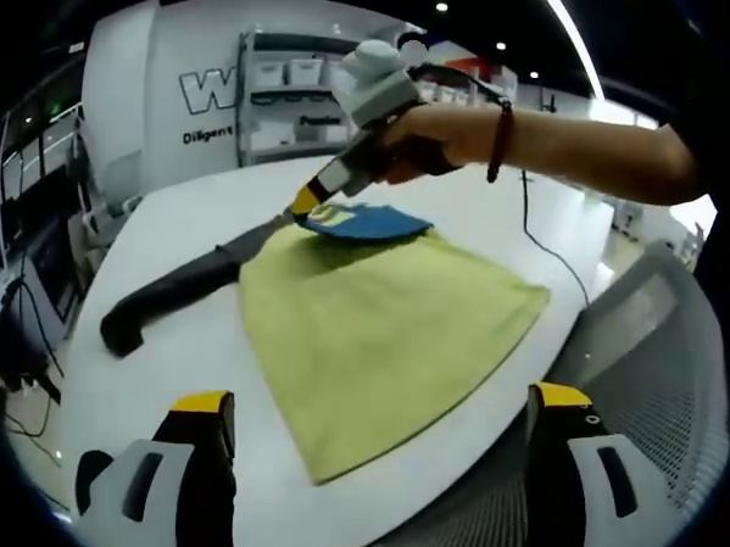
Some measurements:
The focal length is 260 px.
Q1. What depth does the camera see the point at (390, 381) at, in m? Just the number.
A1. 0.207

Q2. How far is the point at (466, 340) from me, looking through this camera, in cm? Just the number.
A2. 24.6

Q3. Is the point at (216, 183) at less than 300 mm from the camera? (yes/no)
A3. No.

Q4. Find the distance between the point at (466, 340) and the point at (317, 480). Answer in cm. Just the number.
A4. 19.2

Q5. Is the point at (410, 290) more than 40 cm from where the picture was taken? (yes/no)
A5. No.

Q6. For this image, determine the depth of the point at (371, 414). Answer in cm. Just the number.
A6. 18.1

